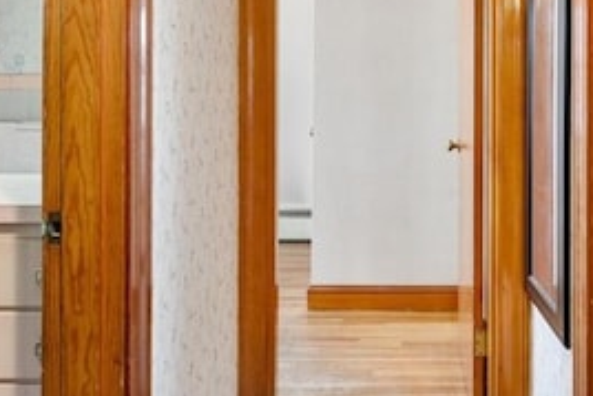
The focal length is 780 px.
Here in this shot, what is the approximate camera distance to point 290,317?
13.3ft

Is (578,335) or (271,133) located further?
(271,133)

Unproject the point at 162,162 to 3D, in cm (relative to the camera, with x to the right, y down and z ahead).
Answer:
(-26, -7, 159)

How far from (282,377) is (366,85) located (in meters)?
1.53

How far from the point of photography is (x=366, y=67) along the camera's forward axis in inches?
156

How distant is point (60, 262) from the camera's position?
1.32 m

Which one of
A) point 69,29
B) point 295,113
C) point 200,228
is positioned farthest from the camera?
point 295,113

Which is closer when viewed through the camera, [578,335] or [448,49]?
[578,335]

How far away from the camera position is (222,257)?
90.0 inches

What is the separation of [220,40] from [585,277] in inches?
45.4

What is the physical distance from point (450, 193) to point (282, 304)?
1078 millimetres

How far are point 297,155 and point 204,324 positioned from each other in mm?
3743

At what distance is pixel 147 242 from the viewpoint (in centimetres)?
140

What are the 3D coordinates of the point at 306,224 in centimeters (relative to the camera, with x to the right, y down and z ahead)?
(9, 18, 576)

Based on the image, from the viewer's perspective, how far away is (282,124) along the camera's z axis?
5.59m

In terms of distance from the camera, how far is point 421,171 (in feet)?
13.2

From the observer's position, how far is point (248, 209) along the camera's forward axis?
251cm

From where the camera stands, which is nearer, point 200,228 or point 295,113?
point 200,228

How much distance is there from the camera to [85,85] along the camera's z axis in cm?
127

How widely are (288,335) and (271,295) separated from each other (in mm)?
1220

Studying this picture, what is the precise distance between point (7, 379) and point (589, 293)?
1164mm

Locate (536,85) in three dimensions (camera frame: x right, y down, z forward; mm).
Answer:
(695, -324, 2177)

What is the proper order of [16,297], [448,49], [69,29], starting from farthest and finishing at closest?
1. [448,49]
2. [16,297]
3. [69,29]
